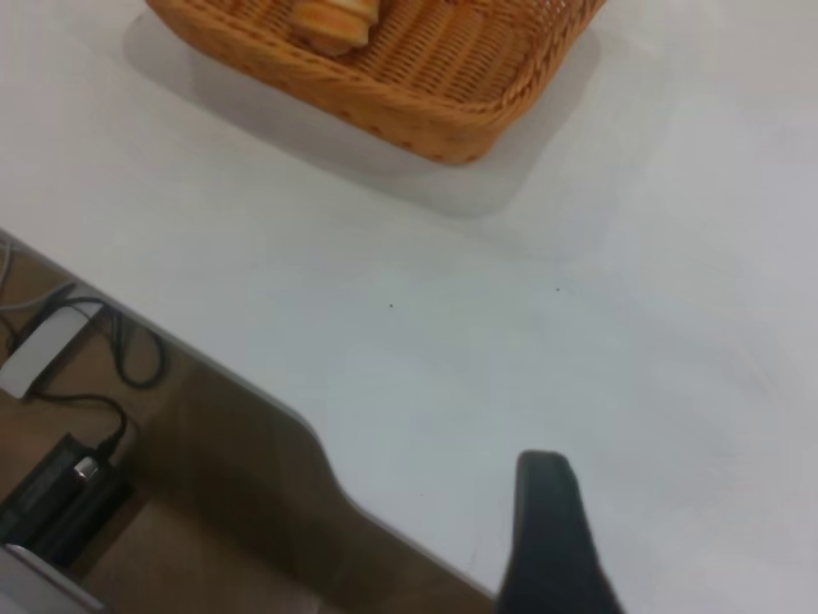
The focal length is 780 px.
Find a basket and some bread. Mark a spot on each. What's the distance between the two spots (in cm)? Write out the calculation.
Basket: at (422, 108), depth ≈ 41.5 cm
Bread: at (335, 19), depth ≈ 49.8 cm
Difference across the image ≈ 9.4 cm
Depth difference = 49.8 - 41.5 = 8.3 cm
Total distance = √(difference across the image² + depth difference²) = √(9.4² + 8.3²) = 12.5 cm
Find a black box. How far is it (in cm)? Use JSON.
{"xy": [51, 491], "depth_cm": 111.0}
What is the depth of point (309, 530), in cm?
116.4
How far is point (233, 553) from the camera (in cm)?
115.0
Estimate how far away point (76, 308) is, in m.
1.294
